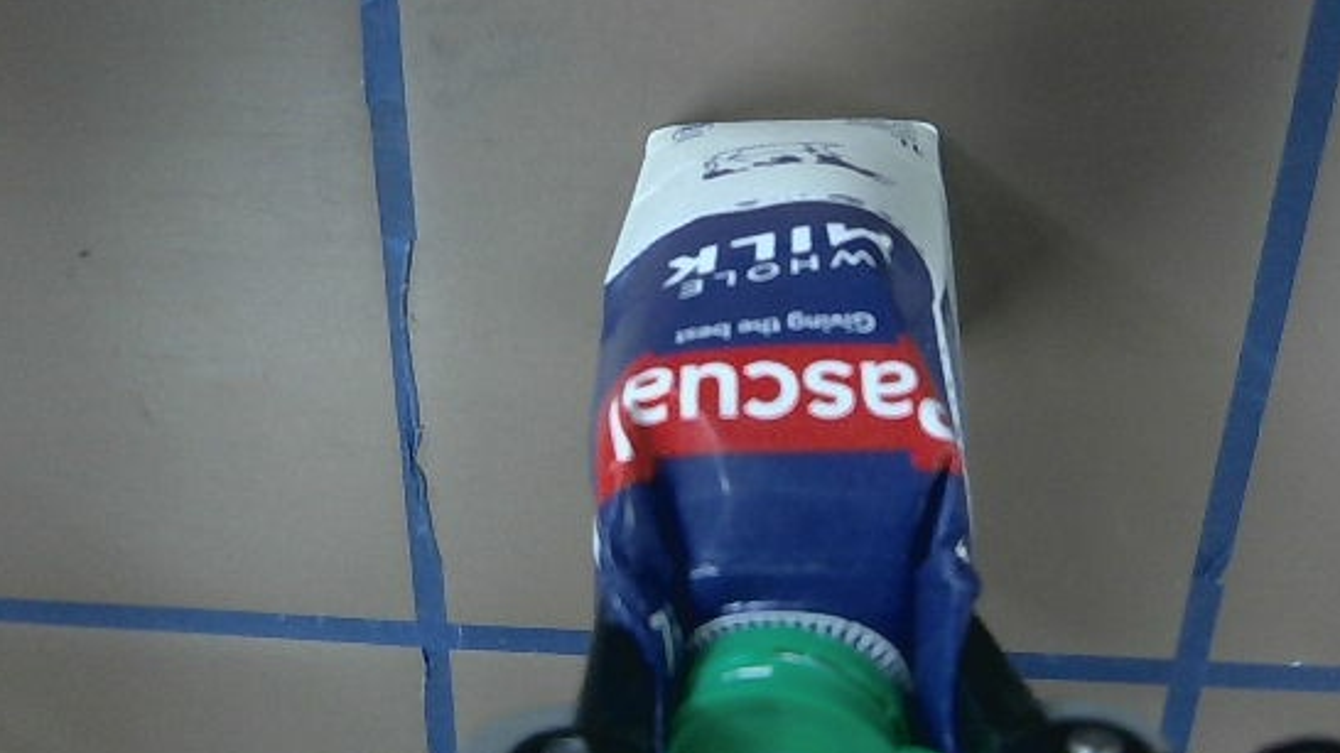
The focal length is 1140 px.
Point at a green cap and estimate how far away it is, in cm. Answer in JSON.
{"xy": [789, 724], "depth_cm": 12.9}
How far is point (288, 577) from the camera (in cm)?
36.3
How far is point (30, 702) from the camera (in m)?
0.390
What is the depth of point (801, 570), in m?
0.139
